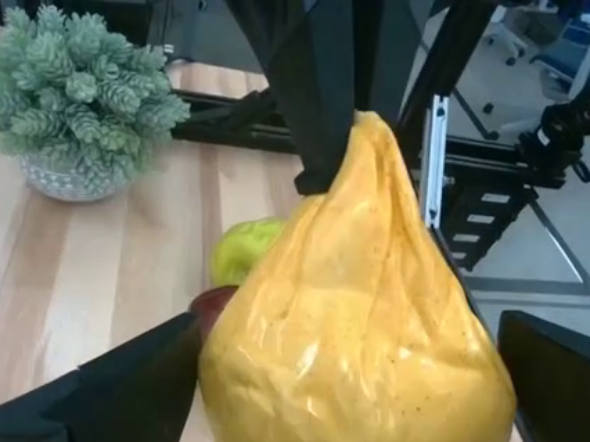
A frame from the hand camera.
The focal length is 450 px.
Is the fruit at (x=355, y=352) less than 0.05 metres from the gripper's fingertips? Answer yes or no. yes
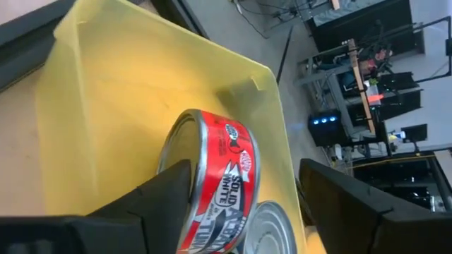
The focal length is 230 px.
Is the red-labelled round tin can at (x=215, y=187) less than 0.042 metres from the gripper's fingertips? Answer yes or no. yes
